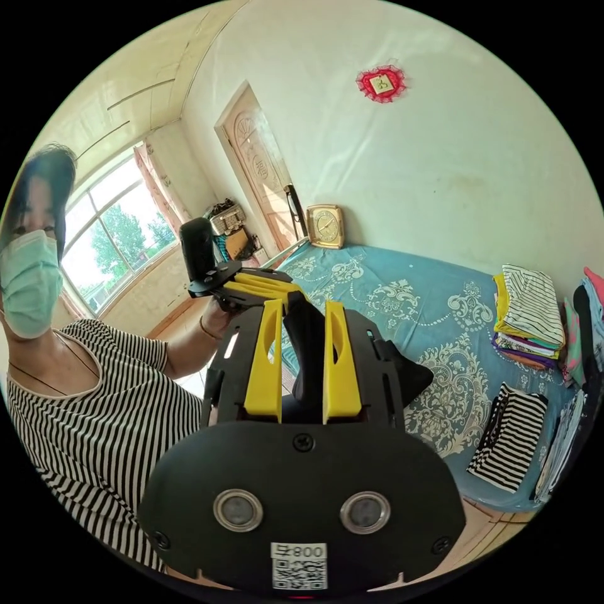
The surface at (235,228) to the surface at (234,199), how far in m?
0.52 metres
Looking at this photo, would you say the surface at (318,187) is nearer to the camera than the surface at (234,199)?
Yes
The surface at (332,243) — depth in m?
1.41 metres
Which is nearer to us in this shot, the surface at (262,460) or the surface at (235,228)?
The surface at (262,460)
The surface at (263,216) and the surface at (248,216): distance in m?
0.26 metres
